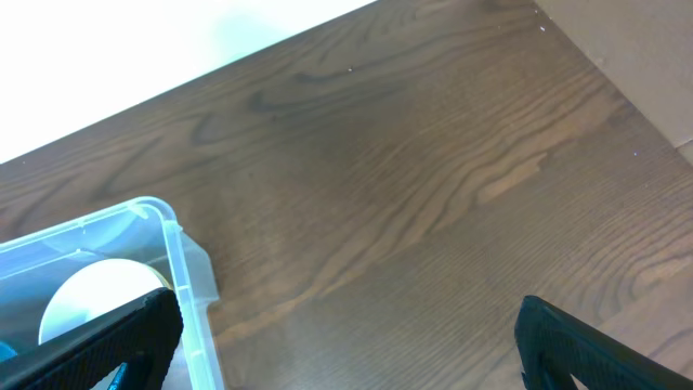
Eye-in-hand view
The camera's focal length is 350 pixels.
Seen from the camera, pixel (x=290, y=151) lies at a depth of 46.2 centimeters.
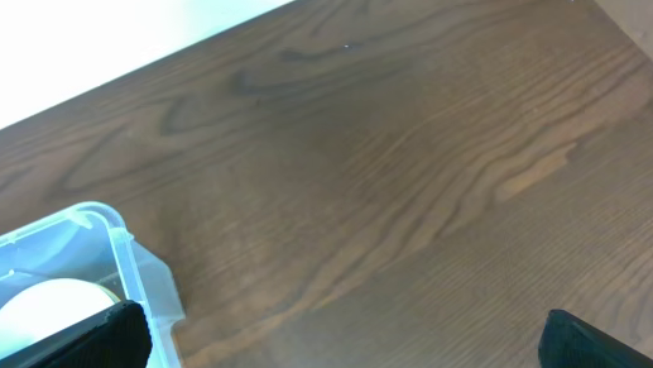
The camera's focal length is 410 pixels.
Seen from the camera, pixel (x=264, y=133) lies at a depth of 46.9 centimeters.
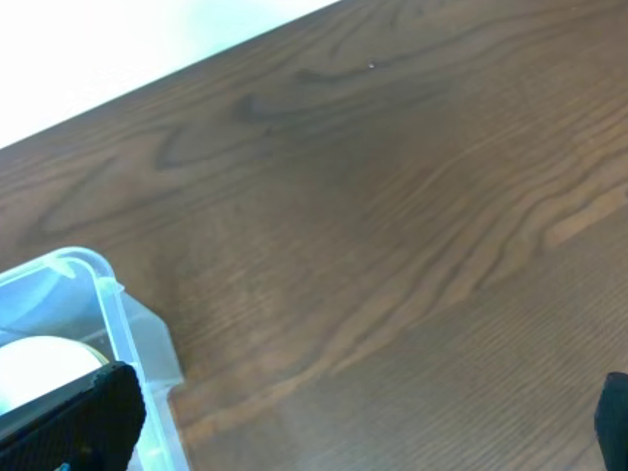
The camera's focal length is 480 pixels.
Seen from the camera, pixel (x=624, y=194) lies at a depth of 42.5 centimeters.
